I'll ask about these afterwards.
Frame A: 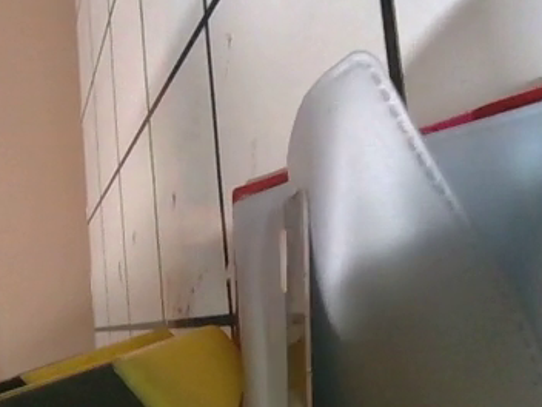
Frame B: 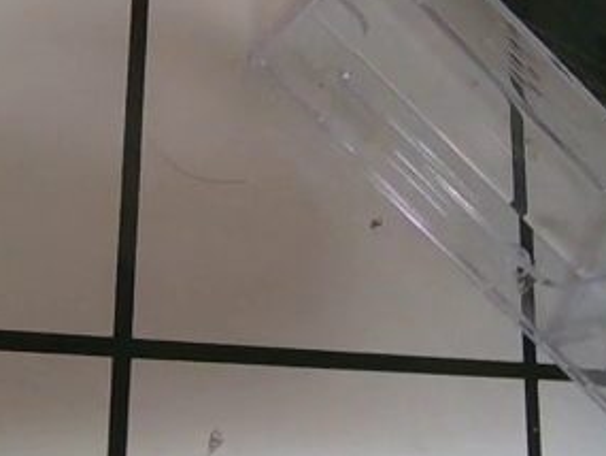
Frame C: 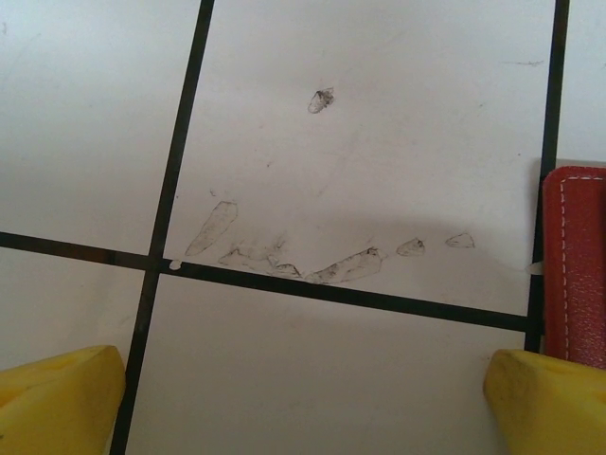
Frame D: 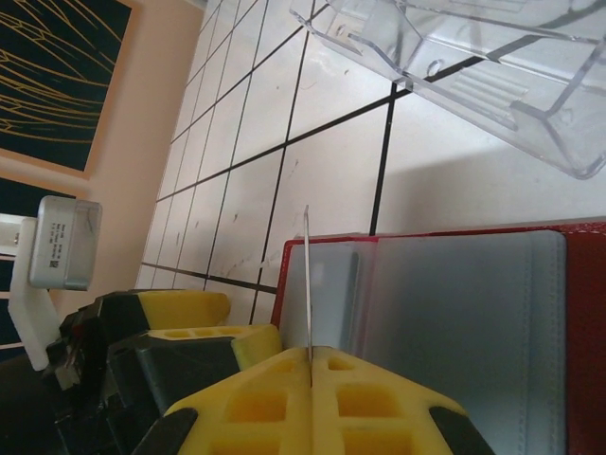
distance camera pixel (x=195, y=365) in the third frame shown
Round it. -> 0.10 m
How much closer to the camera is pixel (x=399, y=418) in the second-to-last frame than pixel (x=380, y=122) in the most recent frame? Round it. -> 0.09 m
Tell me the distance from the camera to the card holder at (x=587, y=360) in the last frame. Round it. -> 0.09 m
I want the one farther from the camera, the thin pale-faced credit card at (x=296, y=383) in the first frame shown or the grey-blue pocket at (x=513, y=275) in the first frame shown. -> the thin pale-faced credit card
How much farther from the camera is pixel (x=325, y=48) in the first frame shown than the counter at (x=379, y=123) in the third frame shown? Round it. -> 0.03 m
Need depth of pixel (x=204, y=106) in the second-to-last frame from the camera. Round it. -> 0.10 m
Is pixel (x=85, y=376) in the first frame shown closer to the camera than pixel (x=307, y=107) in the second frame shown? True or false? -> true
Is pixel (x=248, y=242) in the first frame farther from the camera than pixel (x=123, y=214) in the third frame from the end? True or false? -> false
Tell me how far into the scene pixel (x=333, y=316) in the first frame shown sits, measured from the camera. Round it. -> 0.10 m
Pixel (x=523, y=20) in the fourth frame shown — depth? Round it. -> 0.13 m
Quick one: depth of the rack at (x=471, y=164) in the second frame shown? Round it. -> 0.21 m
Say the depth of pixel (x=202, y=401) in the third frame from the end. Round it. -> 0.17 m
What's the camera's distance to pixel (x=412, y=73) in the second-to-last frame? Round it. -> 0.10 m
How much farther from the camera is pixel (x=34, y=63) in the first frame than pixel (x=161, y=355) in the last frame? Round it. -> 0.51 m
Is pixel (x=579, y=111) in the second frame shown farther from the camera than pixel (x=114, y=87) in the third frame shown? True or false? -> true
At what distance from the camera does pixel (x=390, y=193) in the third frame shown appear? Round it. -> 0.10 m
